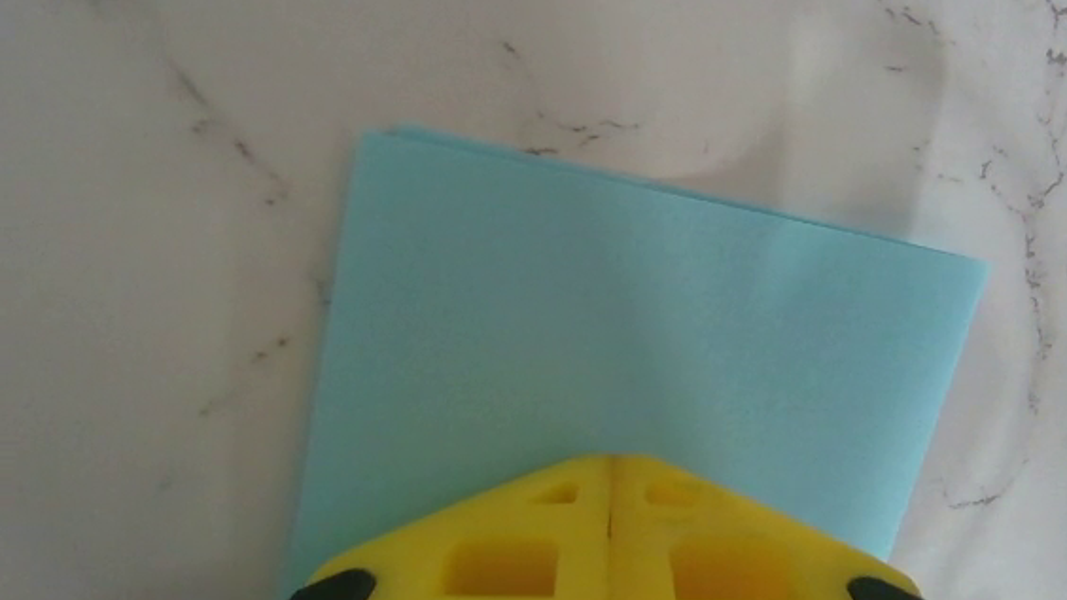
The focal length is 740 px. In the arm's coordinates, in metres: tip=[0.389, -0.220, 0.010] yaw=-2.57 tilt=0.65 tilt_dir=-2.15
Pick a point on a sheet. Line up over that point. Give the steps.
Sheet: at (644, 328)
Going straight down, the gripper lands at: (610, 496)
Error right in the image ≈ 0.003 m
Error up in the image ≈ 0.023 m
Image right, in the arm's axes = (cos(yaw), sin(yaw)) = (cos(-2.57), sin(-2.57)) = (-0.841, -0.541)
Image up, in the arm's axes = (-sin(yaw), cos(yaw)) = (0.541, -0.841)
Move = error right · image right + error up · image up = 0.003 · (-0.841, -0.541) + 0.023 · (0.541, -0.841) = (0.010, -0.021) m
Target = tip + move = (0.389, -0.220) + (0.010, -0.021) = (0.399, -0.241) m
Distance to move = √(0.010² + (-0.021)²) = 0.023 m
Already lined up (within 0.02 m)? 0.023 ≥ 0.02, so no
